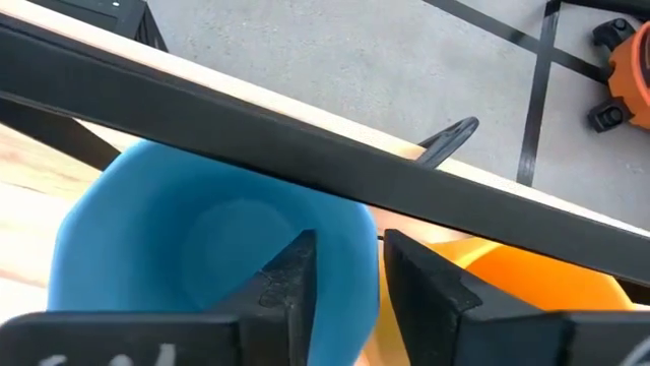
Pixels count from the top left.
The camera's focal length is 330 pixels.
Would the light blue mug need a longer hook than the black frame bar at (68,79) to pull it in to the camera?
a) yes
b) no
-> a) yes
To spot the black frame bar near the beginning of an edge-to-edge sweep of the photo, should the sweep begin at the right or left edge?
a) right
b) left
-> b) left
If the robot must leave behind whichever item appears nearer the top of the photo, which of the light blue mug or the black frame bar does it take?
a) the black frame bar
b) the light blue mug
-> b) the light blue mug
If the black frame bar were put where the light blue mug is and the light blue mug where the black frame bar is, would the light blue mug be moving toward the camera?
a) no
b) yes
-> b) yes
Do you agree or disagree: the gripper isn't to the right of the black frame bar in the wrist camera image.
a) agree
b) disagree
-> b) disagree
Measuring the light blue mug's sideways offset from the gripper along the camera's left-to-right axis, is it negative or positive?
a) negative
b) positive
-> a) negative
